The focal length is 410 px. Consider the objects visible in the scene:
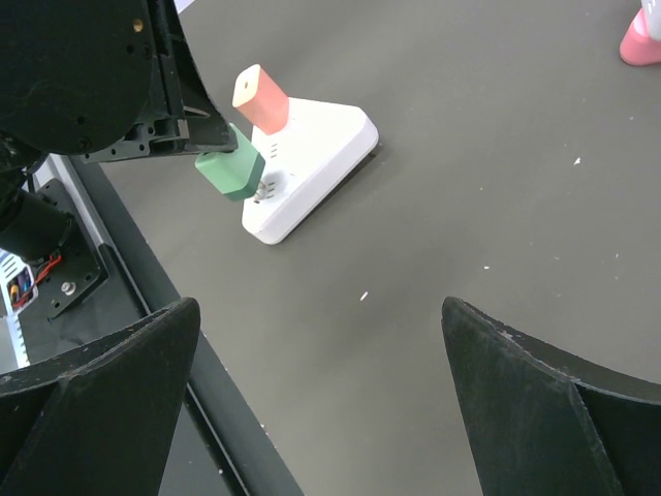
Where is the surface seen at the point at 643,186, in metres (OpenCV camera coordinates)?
(0.213, -0.044, 0.272)

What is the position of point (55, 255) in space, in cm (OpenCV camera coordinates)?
(-29.5, 0.5, 42.9)

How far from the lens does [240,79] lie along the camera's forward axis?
35.1 centimetres

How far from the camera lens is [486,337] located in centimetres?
10.8

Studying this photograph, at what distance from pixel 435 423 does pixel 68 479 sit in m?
0.22

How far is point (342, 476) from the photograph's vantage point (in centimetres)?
25.5

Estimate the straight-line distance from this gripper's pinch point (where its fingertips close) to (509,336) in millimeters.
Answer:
67

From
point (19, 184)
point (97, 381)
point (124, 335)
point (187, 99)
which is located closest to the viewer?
point (97, 381)

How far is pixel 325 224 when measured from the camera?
0.34 meters

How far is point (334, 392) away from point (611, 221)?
0.22 metres

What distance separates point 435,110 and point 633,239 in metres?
0.19

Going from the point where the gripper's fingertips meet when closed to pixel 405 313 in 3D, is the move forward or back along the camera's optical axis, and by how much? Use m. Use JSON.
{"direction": "forward", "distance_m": 0.139}

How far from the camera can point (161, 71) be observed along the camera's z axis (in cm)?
20.6

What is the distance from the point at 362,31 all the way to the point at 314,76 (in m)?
0.07

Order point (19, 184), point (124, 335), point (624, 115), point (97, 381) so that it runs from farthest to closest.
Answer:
1. point (19, 184)
2. point (624, 115)
3. point (124, 335)
4. point (97, 381)

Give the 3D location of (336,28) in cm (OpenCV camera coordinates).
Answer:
(0.7, -25.6, 46.1)

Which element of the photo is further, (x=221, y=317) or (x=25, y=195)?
(x=25, y=195)

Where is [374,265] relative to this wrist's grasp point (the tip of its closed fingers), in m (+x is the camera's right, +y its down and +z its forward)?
(0.038, -0.010, 0.164)

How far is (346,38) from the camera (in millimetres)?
446

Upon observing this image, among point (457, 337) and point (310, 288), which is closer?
point (457, 337)

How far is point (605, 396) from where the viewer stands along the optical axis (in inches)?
2.54

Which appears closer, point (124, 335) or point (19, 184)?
point (124, 335)

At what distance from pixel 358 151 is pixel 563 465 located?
0.28m

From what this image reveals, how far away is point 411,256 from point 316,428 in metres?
0.14

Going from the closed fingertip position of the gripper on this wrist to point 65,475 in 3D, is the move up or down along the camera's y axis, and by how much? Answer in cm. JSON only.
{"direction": "down", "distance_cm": 2.1}

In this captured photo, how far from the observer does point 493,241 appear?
0.951 feet

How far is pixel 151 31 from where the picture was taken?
19.7cm
